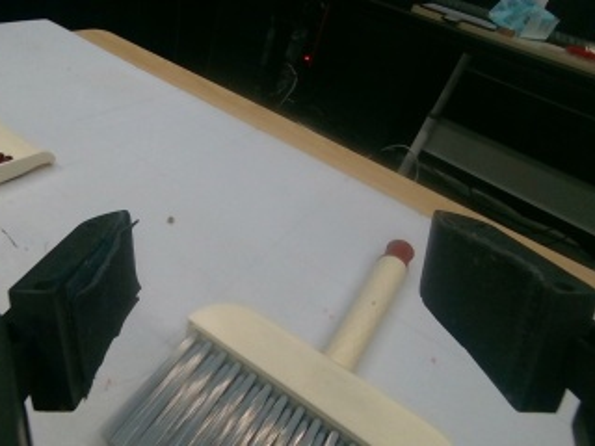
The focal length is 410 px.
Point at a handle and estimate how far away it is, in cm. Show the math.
Pixel: (352, 337)
Opposite edges: (358, 295), (386, 311)
Apparent size = √((386 − 358)² + (311 − 295)²) = 32 px
Physical size ≈ 2.0 cm
Depth = focal length × physical size / apparent size = 410 × 2.0 / 32 = 25.6 cm
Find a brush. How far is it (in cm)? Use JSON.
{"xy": [246, 389], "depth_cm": 20.4}
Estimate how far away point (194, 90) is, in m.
0.56
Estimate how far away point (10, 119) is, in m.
0.38
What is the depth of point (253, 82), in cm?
172.9
